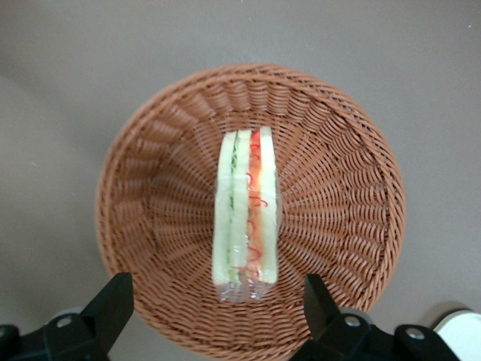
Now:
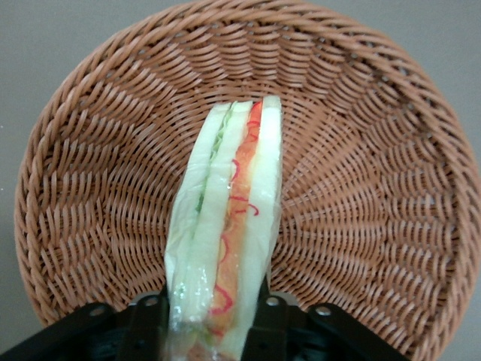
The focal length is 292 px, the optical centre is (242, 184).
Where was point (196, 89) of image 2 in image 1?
[212, 119]
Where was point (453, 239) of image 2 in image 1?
[387, 215]
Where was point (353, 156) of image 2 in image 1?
[322, 161]
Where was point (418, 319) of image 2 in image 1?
[368, 270]
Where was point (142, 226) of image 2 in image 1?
[176, 216]
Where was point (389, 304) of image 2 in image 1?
[351, 263]
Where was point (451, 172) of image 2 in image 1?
[382, 172]
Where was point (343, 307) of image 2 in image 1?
[320, 268]
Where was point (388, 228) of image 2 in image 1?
[349, 211]
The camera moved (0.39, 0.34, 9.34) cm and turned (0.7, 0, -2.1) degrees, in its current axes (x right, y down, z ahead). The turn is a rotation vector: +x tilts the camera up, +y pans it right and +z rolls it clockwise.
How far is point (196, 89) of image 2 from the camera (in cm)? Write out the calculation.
In image 1: (212, 119)
Lens distortion: small
Corrected for the turn = (212, 119) rotated by (-0.7, 0, 2.1) degrees = (214, 122)
Shift in y = 122 - 89 = 33 px
Pixels from centre = 122 - 184 = -62 px
Depth = (focal length * move down - pixels from centre * move ahead) / shift = (292 * 0.34 - (-62) * 9.34) / 33 = (99.28 - (-579.08)) / 33 = 678.36 / 33 = 20.6 cm
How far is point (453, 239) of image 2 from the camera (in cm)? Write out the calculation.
In image 1: (387, 215)
Lens distortion: small
Corrected for the turn = (387, 215) rotated by (-0.7, 0, 2.1) degrees = (386, 224)
Shift in x = 386 - 453 = -67 px
Pixels from centre = 386 - 242 = 144 px
Depth = (focal length * move right - pixels from centre * move ahead) / shift = (292 * 0.39 - 144 * 9.34) / (-67) = (113.88 - 1344.96) / (-67) = -1231.08 / (-67) = 18.4 cm
